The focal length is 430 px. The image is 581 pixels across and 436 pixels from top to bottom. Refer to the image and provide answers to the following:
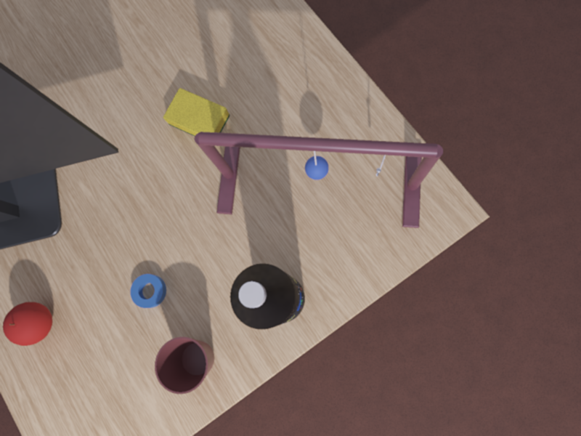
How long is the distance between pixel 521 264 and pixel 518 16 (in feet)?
3.033

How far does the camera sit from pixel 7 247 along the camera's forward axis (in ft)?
2.874

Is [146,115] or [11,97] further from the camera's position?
[146,115]

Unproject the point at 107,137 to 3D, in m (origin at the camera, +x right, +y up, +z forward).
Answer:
(-0.384, 0.169, 0.910)

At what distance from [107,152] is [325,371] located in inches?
39.91

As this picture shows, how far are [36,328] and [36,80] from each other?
54.1 centimetres

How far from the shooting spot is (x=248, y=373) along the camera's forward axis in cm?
78.9

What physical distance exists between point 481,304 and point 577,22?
109.3 cm

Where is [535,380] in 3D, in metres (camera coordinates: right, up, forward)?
(0.771, -0.511, 1.362)

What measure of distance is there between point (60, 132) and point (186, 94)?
0.288 metres

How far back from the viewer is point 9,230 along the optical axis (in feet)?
2.882

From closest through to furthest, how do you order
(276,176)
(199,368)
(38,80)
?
(199,368) < (276,176) < (38,80)

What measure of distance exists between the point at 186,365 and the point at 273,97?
55.3cm

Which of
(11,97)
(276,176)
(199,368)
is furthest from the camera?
(276,176)

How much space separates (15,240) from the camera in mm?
873

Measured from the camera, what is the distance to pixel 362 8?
167.6cm

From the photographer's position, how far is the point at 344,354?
143.1cm

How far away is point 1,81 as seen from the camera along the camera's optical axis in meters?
0.511

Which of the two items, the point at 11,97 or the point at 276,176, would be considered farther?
the point at 276,176

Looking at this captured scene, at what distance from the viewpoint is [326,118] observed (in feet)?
2.863

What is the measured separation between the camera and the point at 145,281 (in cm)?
82.2

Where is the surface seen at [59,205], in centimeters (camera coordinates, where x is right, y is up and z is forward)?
(-47.2, 2.6, 88.7)
